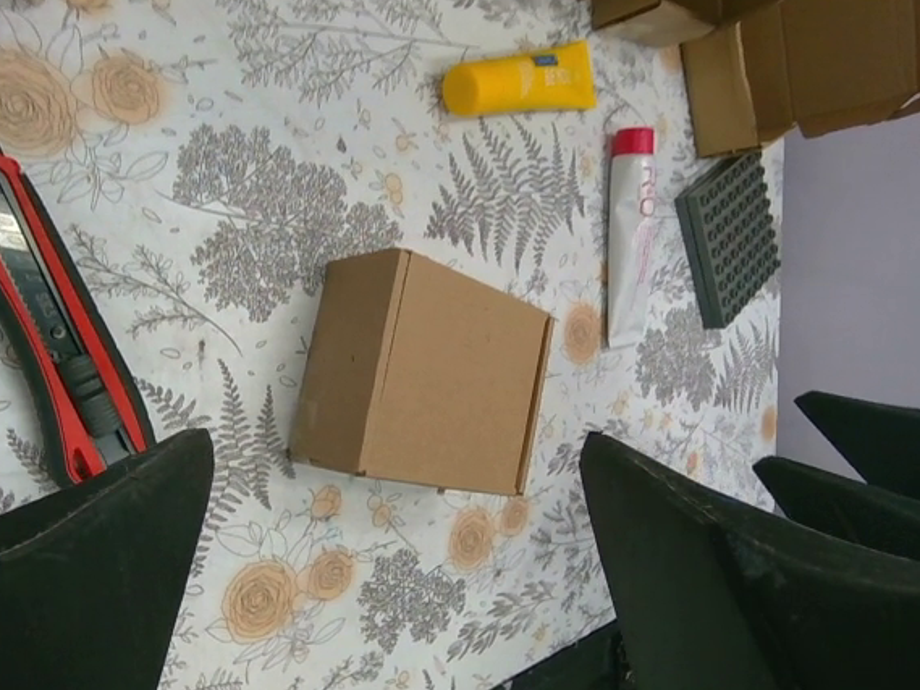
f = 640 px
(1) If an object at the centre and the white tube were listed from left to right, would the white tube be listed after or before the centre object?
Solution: after
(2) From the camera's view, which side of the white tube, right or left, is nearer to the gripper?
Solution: left
